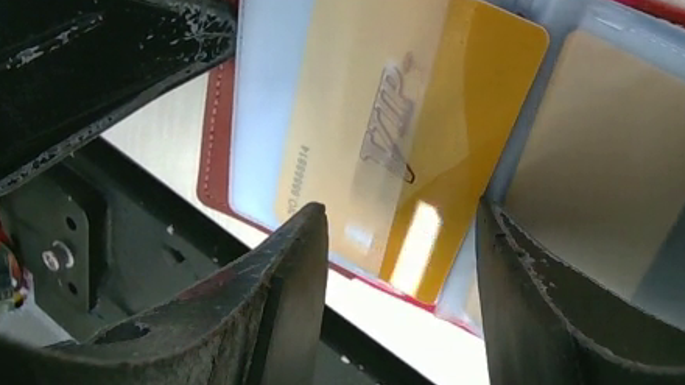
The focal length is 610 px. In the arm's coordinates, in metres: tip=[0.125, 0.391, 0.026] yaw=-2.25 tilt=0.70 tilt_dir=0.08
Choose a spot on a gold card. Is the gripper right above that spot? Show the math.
Gold card: pixel (411, 117)
Spot straight below the gripper: (420, 200)
Offset right in the picture ~ -0.002 m
Offset up in the picture ~ 0.022 m
Picture right, in the arm's axes = (cos(yaw), sin(yaw)) = (cos(-2.25), sin(-2.25)) = (-0.628, -0.778)
Picture up, in the arm's axes = (-sin(yaw), cos(yaw)) = (0.778, -0.628)
Move = offset right * picture right + offset up * picture up = -0.002 * (-0.628, -0.778) + 0.022 * (0.778, -0.628) = (0.018, -0.012) m
Goal = tip + move = (0.125, 0.391) + (0.018, -0.012) = (0.143, 0.379) m
Length of the move = sqrt(0.018**2 + (-0.012)**2) = 0.022 m
Lined up (within 0.02 m)? 0.022 >= 0.02, so no
